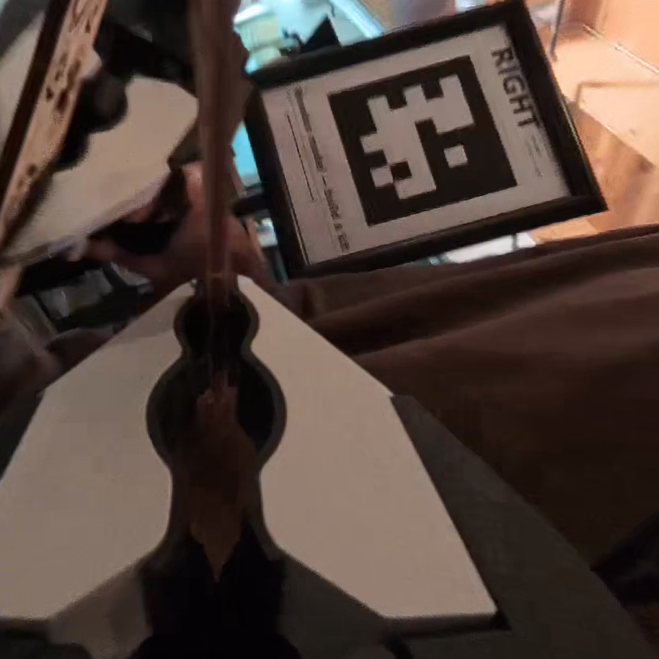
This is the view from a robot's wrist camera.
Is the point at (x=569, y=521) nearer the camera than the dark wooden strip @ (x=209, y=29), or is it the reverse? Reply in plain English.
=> Between the dark wooden strip @ (x=209, y=29) and the point at (x=569, y=521), the nearer to the camera turns out to be the dark wooden strip @ (x=209, y=29).
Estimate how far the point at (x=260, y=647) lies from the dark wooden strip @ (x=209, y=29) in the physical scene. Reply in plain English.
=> A string stretched from the dark wooden strip @ (x=209, y=29) to the point at (x=260, y=647) would measure 21.4 cm.
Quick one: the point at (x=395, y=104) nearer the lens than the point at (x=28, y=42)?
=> No.
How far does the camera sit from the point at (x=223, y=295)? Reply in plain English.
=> The estimated depth of the point at (x=223, y=295) from the camera is 12.0 cm.
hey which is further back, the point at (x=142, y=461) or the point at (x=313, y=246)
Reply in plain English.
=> Comparing the point at (x=313, y=246) and the point at (x=142, y=461), the more distant object is the point at (x=313, y=246).
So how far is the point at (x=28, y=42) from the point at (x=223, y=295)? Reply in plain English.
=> The point at (x=28, y=42) and the point at (x=223, y=295) sit about 12.8 cm from each other.
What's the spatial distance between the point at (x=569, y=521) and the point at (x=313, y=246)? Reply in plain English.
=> The distance separating the point at (x=569, y=521) and the point at (x=313, y=246) is roughly 38.1 cm.
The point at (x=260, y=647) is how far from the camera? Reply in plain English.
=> The camera's distance to the point at (x=260, y=647) comes out to 21.8 cm.
